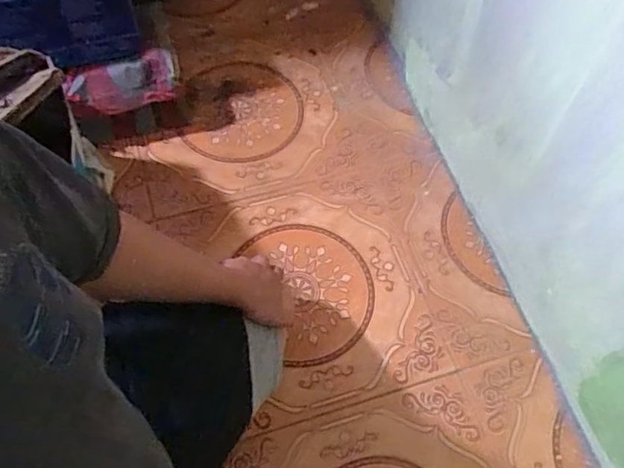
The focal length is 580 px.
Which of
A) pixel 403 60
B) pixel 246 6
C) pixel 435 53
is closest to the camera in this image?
pixel 435 53

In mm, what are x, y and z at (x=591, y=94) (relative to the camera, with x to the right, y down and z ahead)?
(335, -167, 699)

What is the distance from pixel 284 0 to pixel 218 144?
0.42 m

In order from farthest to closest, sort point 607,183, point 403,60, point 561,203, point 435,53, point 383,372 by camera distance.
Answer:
1. point 403,60
2. point 435,53
3. point 383,372
4. point 561,203
5. point 607,183

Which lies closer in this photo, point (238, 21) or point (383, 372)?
point (383, 372)

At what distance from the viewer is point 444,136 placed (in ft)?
3.56

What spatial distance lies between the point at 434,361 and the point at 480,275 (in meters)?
0.18

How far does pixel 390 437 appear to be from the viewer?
858 millimetres

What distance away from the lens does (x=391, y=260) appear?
1.00 m

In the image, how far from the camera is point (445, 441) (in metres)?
0.86

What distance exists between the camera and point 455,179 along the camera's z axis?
3.518 feet

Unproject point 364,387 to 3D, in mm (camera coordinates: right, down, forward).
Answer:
(79, 234, 888)

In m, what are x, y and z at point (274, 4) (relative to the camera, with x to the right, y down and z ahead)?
(-0.083, -0.510, 1.296)

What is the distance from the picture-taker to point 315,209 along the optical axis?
103.7 cm

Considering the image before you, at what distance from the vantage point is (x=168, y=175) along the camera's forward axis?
3.472 feet

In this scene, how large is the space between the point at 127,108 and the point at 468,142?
1.962 feet

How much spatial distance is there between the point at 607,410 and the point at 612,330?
0.434 feet

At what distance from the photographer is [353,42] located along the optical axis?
47.83 inches

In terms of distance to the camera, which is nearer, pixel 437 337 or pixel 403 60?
pixel 437 337

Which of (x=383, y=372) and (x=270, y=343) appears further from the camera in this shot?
(x=383, y=372)

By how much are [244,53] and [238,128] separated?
0.647ft

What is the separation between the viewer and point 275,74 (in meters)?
1.19

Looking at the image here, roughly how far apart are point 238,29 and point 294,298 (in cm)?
63.4
